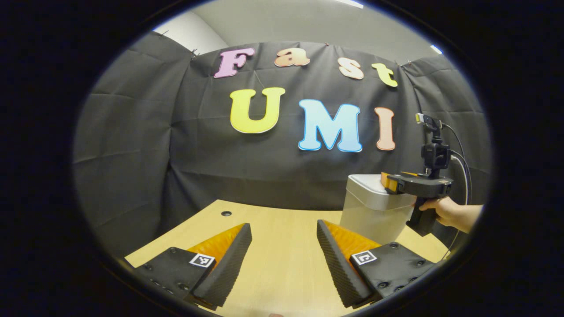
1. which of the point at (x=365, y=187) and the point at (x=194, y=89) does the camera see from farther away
The point at (x=194, y=89).
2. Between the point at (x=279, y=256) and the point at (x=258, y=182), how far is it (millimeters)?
Roughly 503 millimeters.
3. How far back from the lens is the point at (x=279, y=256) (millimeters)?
Roughly 393 millimeters.
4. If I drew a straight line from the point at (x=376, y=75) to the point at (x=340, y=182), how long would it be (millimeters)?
Roughly 1047 millimeters.
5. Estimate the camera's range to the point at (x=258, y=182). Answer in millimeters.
Roughly 816 millimeters.
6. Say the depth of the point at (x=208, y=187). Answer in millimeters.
Roughly 857 millimeters.
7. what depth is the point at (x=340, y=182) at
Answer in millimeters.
Roughly 777 millimeters.
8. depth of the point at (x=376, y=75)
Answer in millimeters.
Roughly 726 millimeters.
